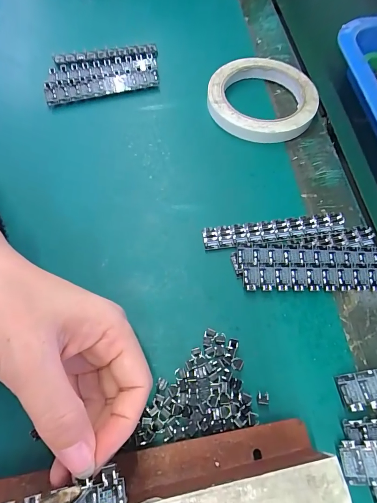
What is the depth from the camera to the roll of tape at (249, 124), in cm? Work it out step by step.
Edge pixels: (207, 100), (319, 100)
Actual size parallel to the image plane ≈ 10.8 cm
Apparent size = 319 - 207 = 112 px
Focal length ≈ 300 px
Depth = focal length · actual size / apparent size = 300 · 10.8 / 112 = 28.9 cm
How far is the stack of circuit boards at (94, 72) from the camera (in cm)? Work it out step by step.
Edge pixels: (43, 83), (157, 61)
Actual size parallel to the image plane ≈ 11.7 cm
Apparent size = √((157 - 43)² + (83 - 61)²) = 116 px
Depth = focal length · actual size / apparent size = 300 · 11.7 / 116 = 30.3 cm
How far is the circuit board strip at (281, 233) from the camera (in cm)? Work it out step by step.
Edge pixels: (202, 239), (344, 223)
Actual size parallel to the image plane ≈ 10.9 cm
Apparent size = √((344 - 202)² + (239 - 223)²) = 143 px
Depth = focal length · actual size / apparent size = 300 · 10.9 / 143 = 22.9 cm
